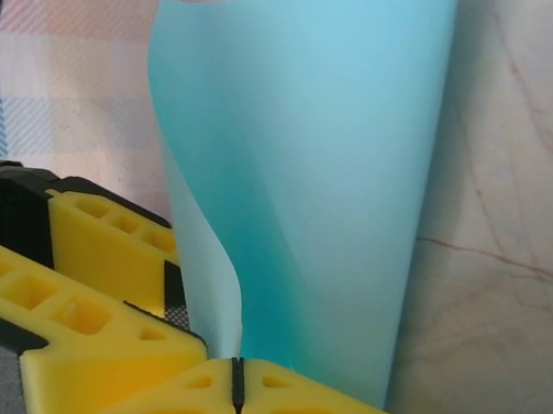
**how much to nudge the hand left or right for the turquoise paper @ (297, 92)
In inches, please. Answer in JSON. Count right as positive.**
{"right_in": 0.4}

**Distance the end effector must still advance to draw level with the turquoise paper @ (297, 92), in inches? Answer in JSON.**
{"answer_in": 0.8}

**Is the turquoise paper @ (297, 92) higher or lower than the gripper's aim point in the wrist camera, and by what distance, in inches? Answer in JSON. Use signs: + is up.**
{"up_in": 2.3}

